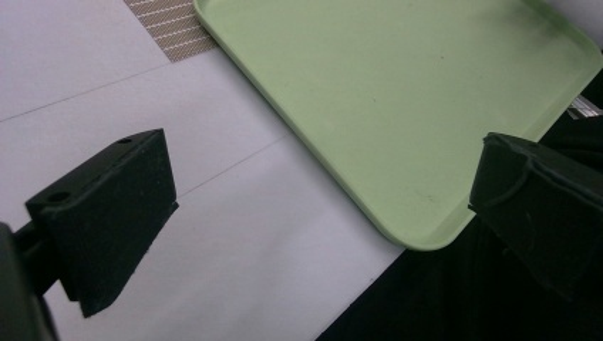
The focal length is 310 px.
ok so the spot at pixel <421, 94> and the spot at pixel <243, 220>, which one is further away from the camera in this shot
[A] the spot at pixel <243, 220>
[B] the spot at pixel <421, 94>
[B]
ok so the spot at pixel <115, 260> and the spot at pixel <118, 78>, which one is further away from the camera in this shot
[A] the spot at pixel <115, 260>
[B] the spot at pixel <118, 78>
[B]
ok so the spot at pixel <252, 186> and the spot at pixel <383, 64>, which one is further away from the camera in this shot
[A] the spot at pixel <252, 186>
[B] the spot at pixel <383, 64>
[B]
Find the distance between the spot at pixel <248, 324> and the camera.
[A] 8.4 cm
[B] 4.7 cm
[C] 15.2 cm
[C]
I need the actual distance from the spot at pixel <383, 64> to the spot at pixel <115, 260>, not the on-screen one.
[A] 57.4 cm
[B] 86.3 cm
[C] 38.1 cm
[D] 25.3 cm
[D]
What's the as-the-crow-flies distance from the spot at pixel <118, 78> to the spot at pixel <252, 186>?
[A] 11.4 cm
[B] 6.7 cm
[C] 32.8 cm
[D] 19.3 cm
[A]
I want to know how far the spot at pixel <248, 324> is from the spot at pixel <243, 220>.
[A] 14.8 cm
[B] 5.4 cm
[C] 3.3 cm
[D] 8.9 cm
[B]
